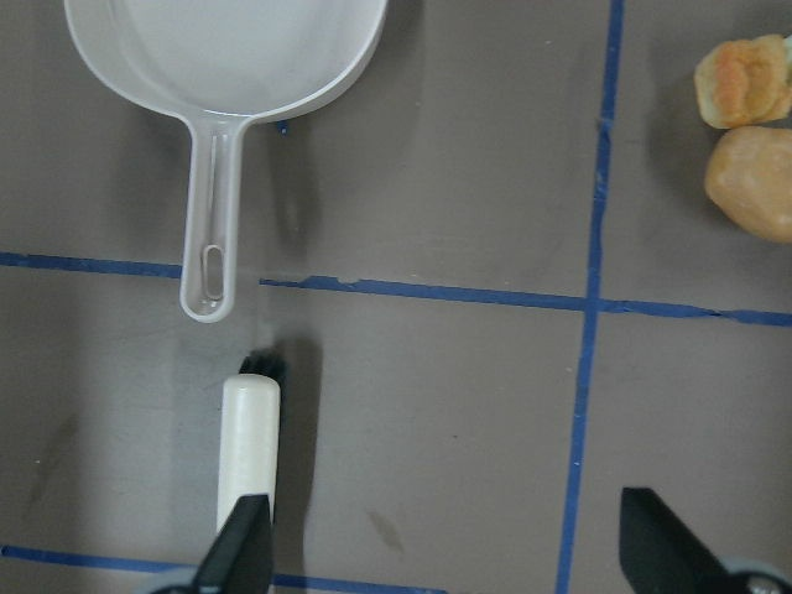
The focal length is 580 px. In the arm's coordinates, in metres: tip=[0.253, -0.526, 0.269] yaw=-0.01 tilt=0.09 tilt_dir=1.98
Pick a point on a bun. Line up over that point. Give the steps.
Bun: pixel (744, 89)
Going straight down, the gripper lands at: (430, 363)
Gap right in the image ≈ 0.210 m
Gap up in the image ≈ 0.183 m
Image right, in the arm's axes = (cos(yaw), sin(yaw)) = (cos(-0.01), sin(-0.01)) = (1.000, -0.010)
Image up, in the arm's axes = (-sin(yaw), cos(yaw)) = (0.010, 1.000)
Move = gap right * image right + gap up * image up = 0.210 * (1.000, -0.010) + 0.183 * (0.010, 1.000) = (0.212, 0.181) m
New position = tip + move = (0.253, -0.526) + (0.212, 0.181) = (0.465, -0.345) m
Distance to move = sqrt(0.212^2 + 0.181^2) = 0.279 m
Lined up already (within 0.02 m)? 0.279 >= 0.02, so no
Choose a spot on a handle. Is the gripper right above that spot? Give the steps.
Handle: pixel (215, 163)
Going straight down, the gripper lands at: (430, 363)
Gap right in the image ≈ -0.134 m
Gap up in the image ≈ 0.141 m
Image right, in the arm's axes = (cos(yaw), sin(yaw)) = (cos(-0.01), sin(-0.01)) = (1.000, -0.010)
Image up, in the arm's axes = (-sin(yaw), cos(yaw)) = (0.010, 1.000)
Move = gap right * image right + gap up * image up = -0.134 * (1.000, -0.010) + 0.141 * (0.010, 1.000) = (-0.133, 0.142) m
New position = tip + move = (0.253, -0.526) + (-0.133, 0.142) = (0.120, -0.384) m
Distance to move = sqrt((-0.133)^2 + 0.142^2) = 0.195 m
Lined up (within 0.02 m)? 0.195 >= 0.02, so no
